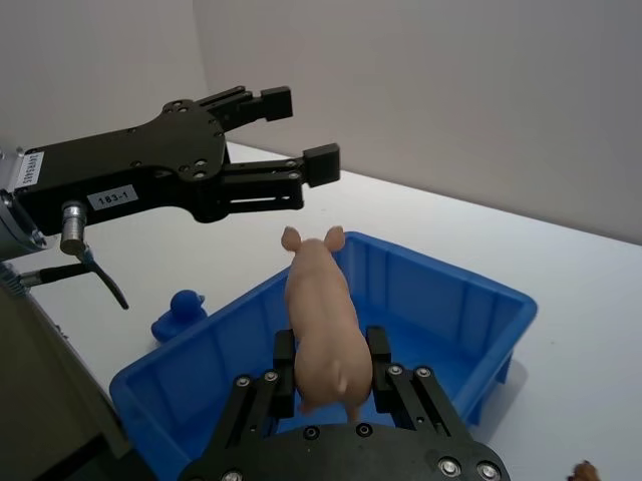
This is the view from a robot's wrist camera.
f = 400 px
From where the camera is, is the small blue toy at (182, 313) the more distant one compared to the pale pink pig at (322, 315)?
yep
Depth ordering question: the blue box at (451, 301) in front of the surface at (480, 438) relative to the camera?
nope
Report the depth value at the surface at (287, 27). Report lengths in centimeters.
The depth of the surface at (287, 27) is 66.1 cm.
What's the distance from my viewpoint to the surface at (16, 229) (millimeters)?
The z-distance from the camera to the surface at (16, 229) is 170 mm.
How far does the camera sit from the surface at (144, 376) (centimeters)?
From where the picture was taken, the surface at (144, 376) is about 25.1 cm away.
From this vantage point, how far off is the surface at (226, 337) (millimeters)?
The surface at (226, 337) is at a depth of 295 mm.
